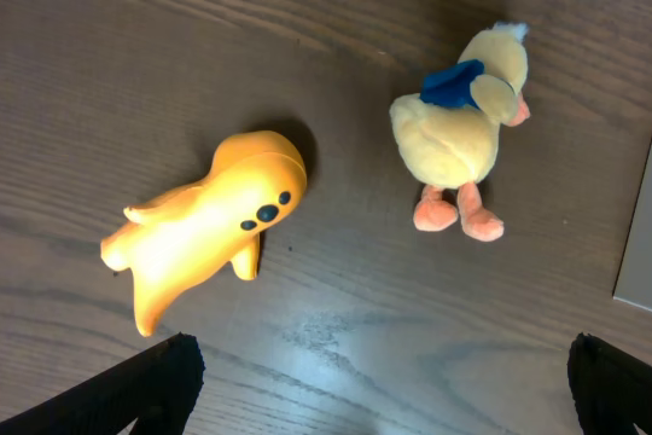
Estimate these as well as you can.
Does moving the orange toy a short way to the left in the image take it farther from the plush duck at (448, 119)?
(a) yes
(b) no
a
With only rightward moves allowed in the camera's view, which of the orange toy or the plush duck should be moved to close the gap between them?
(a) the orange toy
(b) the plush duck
a
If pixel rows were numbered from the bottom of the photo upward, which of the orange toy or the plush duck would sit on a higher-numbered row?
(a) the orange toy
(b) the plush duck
b
